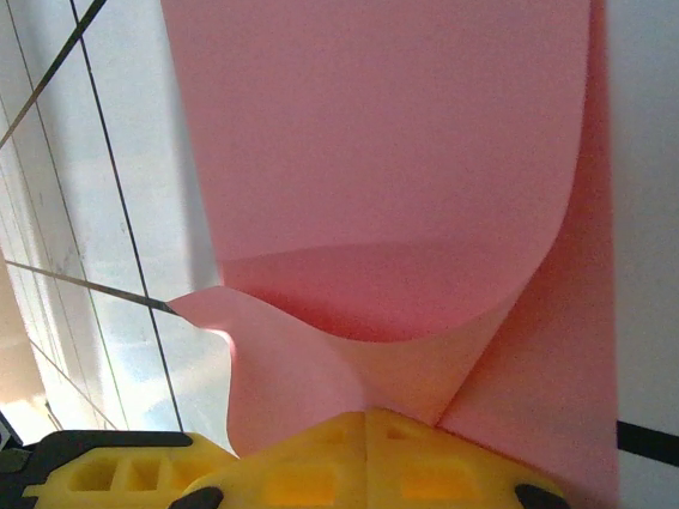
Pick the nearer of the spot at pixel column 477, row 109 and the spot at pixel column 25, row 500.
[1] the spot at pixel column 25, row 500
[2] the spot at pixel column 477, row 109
[2]

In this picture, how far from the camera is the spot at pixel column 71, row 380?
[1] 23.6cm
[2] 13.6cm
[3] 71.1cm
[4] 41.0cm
[4]

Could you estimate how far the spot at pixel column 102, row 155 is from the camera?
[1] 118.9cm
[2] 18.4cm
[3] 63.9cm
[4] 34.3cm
[2]

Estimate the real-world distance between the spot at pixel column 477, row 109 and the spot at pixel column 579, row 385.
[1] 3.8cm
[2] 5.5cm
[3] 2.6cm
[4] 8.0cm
[1]

